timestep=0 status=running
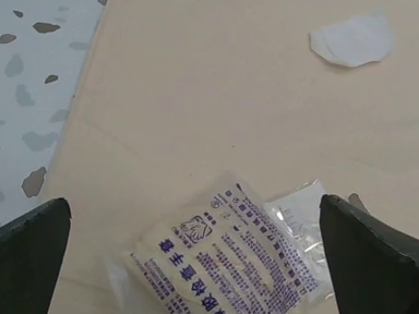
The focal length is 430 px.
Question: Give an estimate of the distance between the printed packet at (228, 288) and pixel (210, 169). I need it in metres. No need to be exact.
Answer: That's roughly 0.08 meters.

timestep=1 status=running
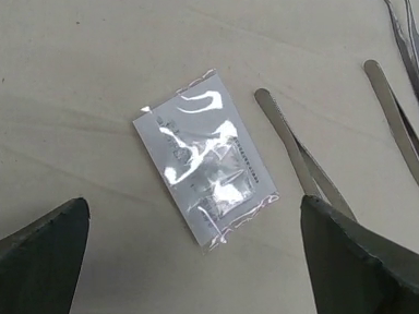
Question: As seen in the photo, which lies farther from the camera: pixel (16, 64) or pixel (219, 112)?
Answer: I'd go with pixel (219, 112).

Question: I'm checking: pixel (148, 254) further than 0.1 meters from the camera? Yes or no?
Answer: Yes

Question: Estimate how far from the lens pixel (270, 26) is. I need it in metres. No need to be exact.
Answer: I'd estimate 0.21 meters.

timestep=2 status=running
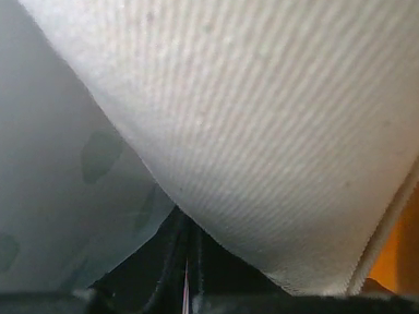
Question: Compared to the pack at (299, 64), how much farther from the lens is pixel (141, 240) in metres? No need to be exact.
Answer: By about 0.08 meters.

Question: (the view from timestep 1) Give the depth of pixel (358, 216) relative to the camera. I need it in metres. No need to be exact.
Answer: 0.24 meters or so.

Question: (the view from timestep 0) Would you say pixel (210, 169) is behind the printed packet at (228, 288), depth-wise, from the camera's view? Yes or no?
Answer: Yes

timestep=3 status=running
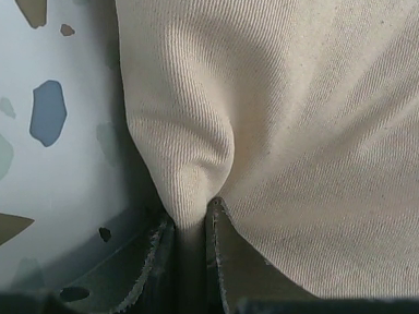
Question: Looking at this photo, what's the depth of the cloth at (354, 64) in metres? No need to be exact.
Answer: It's roughly 0.14 meters from the lens.

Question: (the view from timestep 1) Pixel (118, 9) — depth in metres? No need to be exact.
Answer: Its depth is about 0.18 meters.

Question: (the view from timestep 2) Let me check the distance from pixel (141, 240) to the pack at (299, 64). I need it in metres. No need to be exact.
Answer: I'd say 0.09 meters.

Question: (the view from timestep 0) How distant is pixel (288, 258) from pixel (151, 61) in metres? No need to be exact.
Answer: roughly 0.17 meters

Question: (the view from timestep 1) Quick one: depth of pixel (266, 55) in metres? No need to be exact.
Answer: 0.21 meters or so.

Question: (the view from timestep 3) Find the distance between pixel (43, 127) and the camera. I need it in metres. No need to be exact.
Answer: 0.10 meters or so.

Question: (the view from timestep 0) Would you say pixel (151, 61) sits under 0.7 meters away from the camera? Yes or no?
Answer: Yes

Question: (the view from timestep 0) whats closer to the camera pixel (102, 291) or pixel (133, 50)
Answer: Pixel (102, 291) is closer.

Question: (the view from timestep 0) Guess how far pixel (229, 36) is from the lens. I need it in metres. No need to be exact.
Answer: Maybe 0.34 meters.

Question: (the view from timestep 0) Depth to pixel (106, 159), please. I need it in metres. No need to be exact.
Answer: Depth: 0.28 meters.

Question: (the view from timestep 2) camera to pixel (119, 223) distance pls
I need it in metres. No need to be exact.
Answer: Roughly 0.11 meters from the viewpoint.

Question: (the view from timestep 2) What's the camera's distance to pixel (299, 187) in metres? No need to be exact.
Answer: It's about 0.07 meters away.

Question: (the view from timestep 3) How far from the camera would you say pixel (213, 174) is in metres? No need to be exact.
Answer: Roughly 0.13 meters from the viewpoint.

